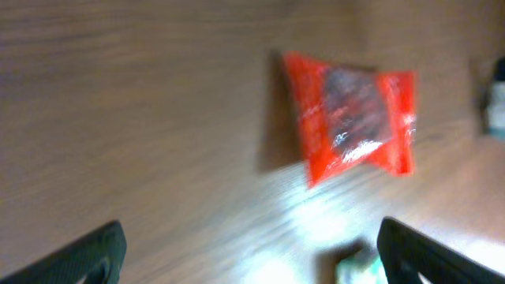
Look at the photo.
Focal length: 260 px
1. Would lining up on the snack bag at (349, 106) mean heading right? (yes/no)
yes
2. Along the direction of approach, how far does the snack bag at (349, 106) lie ahead of the tips?
14.4 centimeters
